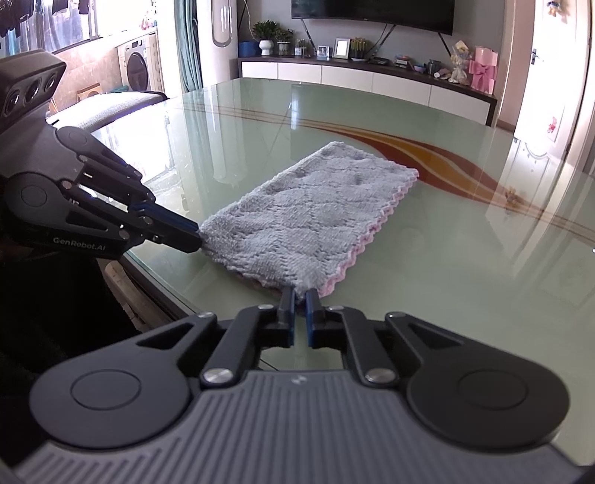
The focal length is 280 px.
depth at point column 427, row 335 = 7.4 centimetres
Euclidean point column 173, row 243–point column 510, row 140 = 65.8 centimetres
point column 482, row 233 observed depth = 22.8 centimetres
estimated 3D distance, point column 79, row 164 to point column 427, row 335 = 21.7 centimetres
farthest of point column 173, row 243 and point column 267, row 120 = point column 267, row 120
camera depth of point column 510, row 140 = 46.1 centimetres
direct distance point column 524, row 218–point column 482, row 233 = 9.3 centimetres
